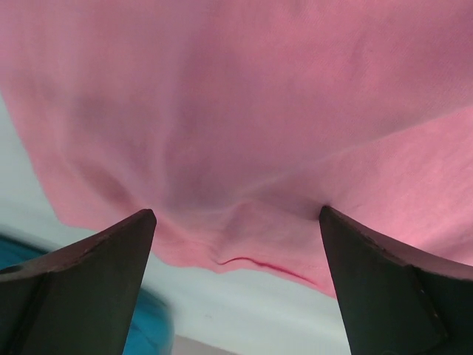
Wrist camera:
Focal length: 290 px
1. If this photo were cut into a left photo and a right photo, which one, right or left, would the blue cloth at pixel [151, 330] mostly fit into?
left
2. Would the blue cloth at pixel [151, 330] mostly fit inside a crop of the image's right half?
no
